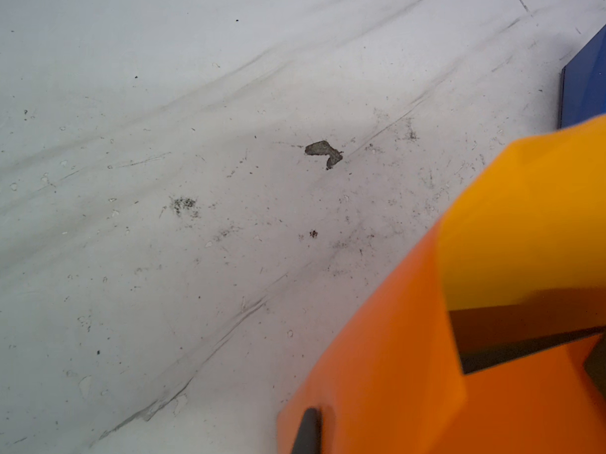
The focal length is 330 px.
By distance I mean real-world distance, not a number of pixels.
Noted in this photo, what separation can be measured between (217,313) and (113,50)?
0.238m

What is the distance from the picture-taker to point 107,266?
0.769 ft

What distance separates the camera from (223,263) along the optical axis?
243 mm

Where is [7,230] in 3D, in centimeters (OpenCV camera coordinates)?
(-19.5, 0.3, 23.7)

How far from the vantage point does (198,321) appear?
0.226m

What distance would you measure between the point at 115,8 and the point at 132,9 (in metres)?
0.015

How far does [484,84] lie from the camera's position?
35.1 cm

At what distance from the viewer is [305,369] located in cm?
22.0

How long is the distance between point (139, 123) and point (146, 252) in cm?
10.6

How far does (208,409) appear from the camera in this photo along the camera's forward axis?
0.206 meters

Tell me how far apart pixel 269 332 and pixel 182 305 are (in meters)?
0.061

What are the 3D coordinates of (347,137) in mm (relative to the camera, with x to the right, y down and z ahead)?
(41, -75, 302)

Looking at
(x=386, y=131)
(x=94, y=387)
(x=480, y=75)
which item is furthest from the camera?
(x=480, y=75)

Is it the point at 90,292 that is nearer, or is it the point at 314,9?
the point at 90,292

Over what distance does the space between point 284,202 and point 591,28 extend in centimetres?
47.5

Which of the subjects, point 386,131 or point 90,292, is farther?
point 386,131

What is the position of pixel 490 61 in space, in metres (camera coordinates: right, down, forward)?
(0.210, -0.173, 0.368)

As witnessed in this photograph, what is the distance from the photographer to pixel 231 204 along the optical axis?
26.3cm

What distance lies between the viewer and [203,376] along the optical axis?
213 mm

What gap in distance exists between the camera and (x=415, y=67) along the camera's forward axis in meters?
0.348

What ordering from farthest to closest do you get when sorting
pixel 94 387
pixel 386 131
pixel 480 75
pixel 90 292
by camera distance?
pixel 480 75 > pixel 386 131 > pixel 90 292 > pixel 94 387

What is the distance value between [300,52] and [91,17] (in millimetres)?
188
